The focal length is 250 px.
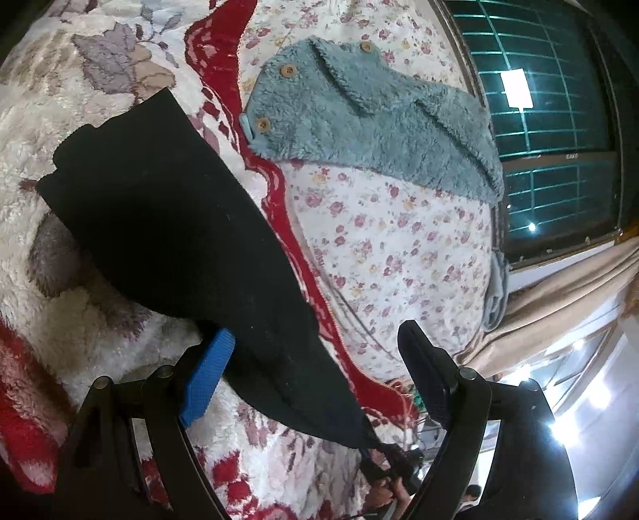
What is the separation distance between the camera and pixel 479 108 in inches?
17.32

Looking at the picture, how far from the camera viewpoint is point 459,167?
1.604 feet

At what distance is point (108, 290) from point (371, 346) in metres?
0.642

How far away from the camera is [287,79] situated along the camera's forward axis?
0.341 meters

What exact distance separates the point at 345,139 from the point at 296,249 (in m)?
0.221

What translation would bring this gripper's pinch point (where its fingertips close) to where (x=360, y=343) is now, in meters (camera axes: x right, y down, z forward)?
(0.116, 0.183, 0.493)

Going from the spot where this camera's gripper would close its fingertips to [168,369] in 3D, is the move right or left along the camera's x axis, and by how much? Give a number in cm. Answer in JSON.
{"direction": "left", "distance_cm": 5.3}

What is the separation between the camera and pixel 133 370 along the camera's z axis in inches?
3.54

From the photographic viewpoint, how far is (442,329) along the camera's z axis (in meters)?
0.739

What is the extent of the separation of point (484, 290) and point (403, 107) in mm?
642

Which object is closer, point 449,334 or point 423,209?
point 423,209

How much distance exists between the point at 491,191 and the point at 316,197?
0.499 meters

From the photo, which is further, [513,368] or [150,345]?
[513,368]

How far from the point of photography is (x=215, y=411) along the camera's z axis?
0.130 meters

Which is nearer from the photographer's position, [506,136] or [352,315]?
[352,315]

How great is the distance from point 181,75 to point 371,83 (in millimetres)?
342

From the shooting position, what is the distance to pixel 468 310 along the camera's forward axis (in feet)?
2.347

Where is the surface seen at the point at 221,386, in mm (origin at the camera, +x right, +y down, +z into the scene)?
(-68, 88, 149)

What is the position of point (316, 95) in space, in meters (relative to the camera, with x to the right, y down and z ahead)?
(0.000, -0.289, 0.361)

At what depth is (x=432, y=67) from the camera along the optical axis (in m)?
0.391

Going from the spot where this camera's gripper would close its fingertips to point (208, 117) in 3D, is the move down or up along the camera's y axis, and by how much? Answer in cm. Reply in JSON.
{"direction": "up", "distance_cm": 20.0}

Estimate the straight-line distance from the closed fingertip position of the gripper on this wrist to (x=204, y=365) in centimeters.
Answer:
6.6

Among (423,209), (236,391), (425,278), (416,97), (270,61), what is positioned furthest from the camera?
(425,278)

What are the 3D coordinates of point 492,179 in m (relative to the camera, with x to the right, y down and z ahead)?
(0.470, -0.219, 0.510)

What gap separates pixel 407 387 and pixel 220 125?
0.927 m

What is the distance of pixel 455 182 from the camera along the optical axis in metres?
0.503

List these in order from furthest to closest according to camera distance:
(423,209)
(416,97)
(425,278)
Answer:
1. (425,278)
2. (423,209)
3. (416,97)
